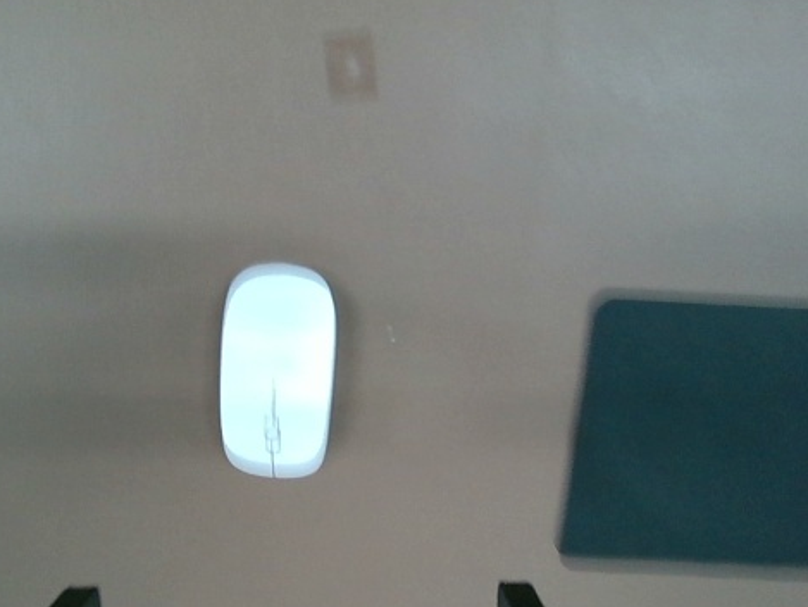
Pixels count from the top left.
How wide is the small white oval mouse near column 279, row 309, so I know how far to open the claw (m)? 0.060m
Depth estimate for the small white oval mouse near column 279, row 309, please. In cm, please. 34.7cm
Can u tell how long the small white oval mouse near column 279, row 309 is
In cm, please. 11.7cm
